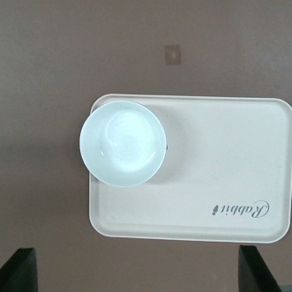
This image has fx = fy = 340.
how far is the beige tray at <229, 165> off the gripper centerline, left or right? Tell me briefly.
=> Probably 11.3 cm to the right.
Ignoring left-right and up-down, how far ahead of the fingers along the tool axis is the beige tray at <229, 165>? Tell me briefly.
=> Around 35.2 cm forward.
